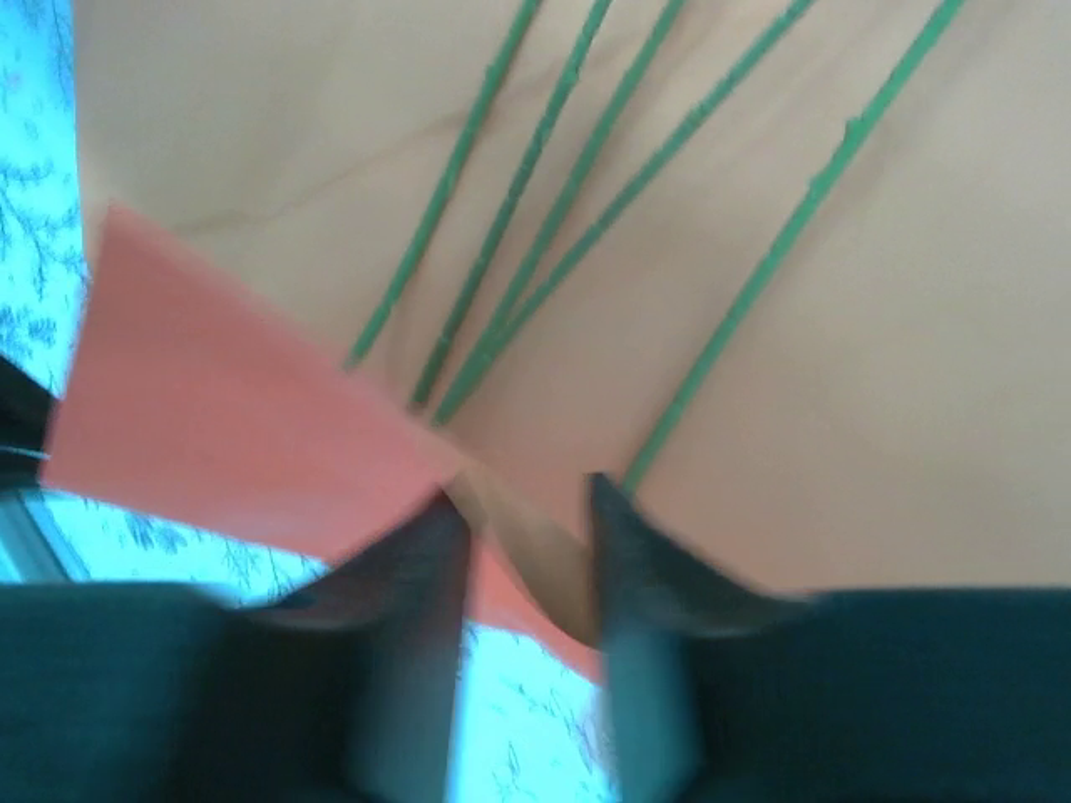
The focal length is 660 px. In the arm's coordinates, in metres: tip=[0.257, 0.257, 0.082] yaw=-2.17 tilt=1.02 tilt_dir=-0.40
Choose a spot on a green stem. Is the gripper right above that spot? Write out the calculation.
Green stem: pixel (499, 67)
Where the gripper would land: (598, 483)
Offset right in the image ≈ -0.034 m
Offset up in the image ≈ 0.149 m
Image right, in the arm's axes = (cos(yaw), sin(yaw)) = (cos(-2.17), sin(-2.17)) = (-0.564, -0.826)
Image up, in the arm's axes = (-sin(yaw), cos(yaw)) = (0.826, -0.564)
Move = offset right × image right + offset up × image up = -0.034 × (-0.564, -0.826) + 0.149 × (0.826, -0.564) = (0.142, -0.056) m
Goal = tip + move = (0.257, 0.257) + (0.142, -0.056) = (0.399, 0.201) m
Distance to move = √(0.142² + (-0.056)²) = 0.153 m
Lined up (within 0.02 m)? 0.153 ≥ 0.02, so no
